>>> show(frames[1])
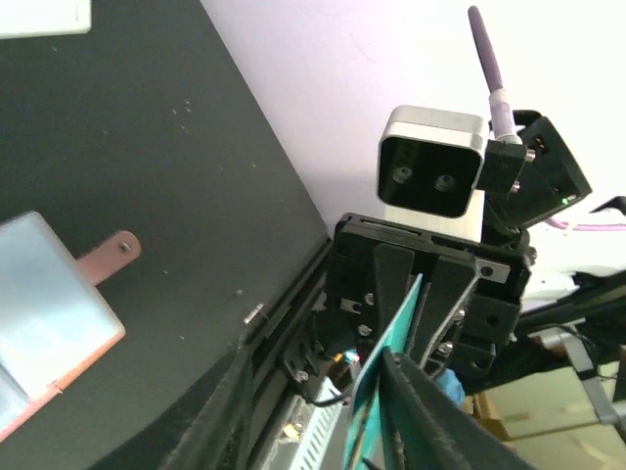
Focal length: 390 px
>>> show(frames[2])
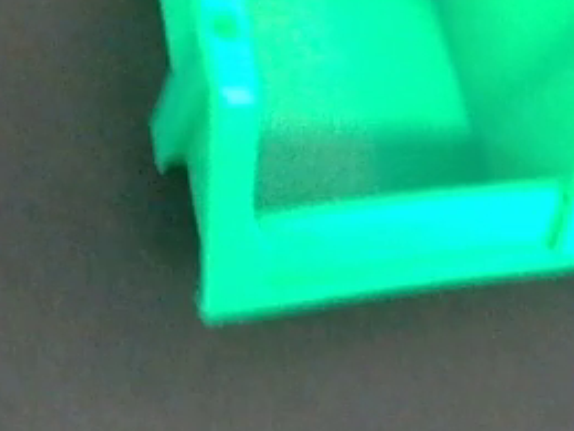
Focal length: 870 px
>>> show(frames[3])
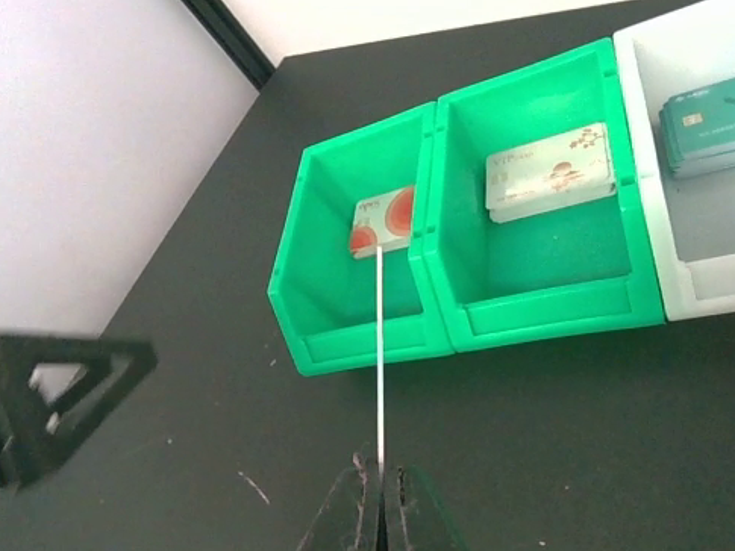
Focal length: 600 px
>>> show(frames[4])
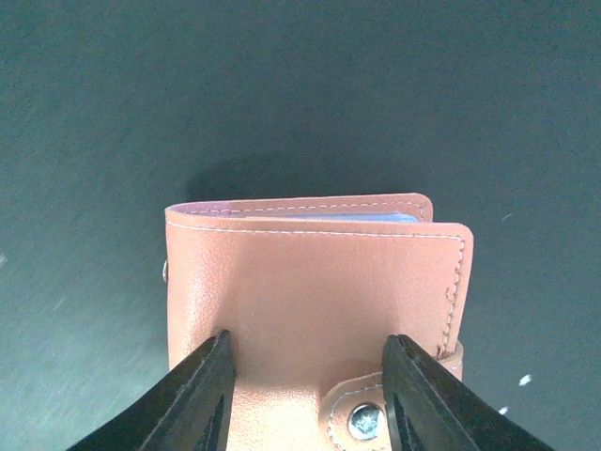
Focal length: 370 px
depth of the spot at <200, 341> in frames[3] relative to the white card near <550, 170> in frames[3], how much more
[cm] 13.7
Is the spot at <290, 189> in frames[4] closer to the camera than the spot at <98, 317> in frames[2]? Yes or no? yes
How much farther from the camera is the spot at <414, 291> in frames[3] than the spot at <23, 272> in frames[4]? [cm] 35.1
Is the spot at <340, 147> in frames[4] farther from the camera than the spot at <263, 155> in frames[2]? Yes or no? no
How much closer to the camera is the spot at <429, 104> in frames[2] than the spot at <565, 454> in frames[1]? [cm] 293.2
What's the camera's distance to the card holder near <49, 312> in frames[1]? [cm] 23.5
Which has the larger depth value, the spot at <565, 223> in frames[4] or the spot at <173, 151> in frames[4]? spot at <565, 223> in frames[4]
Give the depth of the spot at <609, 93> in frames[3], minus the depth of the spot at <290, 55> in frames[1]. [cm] -36.2
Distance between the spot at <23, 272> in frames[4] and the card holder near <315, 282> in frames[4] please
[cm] 7.9
